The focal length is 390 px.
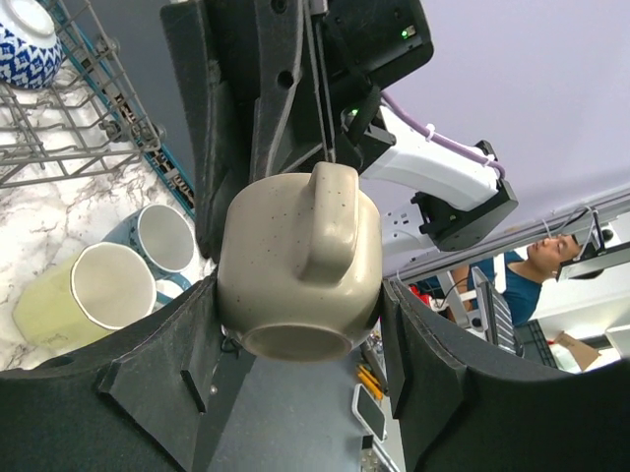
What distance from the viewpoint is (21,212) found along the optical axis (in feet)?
1.324

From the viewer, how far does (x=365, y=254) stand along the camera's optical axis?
0.130 meters

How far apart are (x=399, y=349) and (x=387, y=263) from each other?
86.2 cm

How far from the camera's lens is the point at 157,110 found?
592 millimetres

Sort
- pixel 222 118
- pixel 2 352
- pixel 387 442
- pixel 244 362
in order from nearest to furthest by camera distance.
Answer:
pixel 222 118
pixel 2 352
pixel 244 362
pixel 387 442

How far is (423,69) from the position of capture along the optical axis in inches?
27.84

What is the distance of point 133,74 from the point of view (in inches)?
22.44

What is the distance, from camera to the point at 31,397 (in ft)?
0.159

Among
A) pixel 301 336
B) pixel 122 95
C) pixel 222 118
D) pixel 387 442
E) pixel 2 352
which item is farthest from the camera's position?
pixel 387 442

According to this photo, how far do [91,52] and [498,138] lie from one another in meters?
0.703

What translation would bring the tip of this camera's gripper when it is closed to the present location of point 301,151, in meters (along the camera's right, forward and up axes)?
(-0.002, 0.057, 0.066)

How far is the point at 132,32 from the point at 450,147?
528 mm

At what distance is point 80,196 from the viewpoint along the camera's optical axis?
471 millimetres

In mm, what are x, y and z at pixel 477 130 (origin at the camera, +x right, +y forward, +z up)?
(313, 752, 217)

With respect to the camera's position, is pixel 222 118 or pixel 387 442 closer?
pixel 222 118

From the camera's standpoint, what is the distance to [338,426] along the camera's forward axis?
2.642 ft

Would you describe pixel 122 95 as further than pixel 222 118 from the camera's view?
Yes

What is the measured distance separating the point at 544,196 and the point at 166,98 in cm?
75.2

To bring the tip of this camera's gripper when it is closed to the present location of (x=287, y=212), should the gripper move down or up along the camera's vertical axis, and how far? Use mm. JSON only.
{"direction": "up", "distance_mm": 28}

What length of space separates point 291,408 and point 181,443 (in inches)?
25.14

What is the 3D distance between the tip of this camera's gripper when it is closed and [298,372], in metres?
0.645

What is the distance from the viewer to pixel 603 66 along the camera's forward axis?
2.158ft

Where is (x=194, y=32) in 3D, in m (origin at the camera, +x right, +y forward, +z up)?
(-0.059, 0.180, 0.098)

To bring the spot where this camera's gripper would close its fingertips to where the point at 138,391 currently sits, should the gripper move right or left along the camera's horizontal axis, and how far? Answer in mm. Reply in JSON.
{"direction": "left", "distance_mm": 29}

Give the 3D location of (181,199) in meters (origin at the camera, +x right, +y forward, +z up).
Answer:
(-0.220, 0.620, 0.067)

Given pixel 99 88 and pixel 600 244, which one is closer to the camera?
pixel 99 88

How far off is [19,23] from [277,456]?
66.2 centimetres
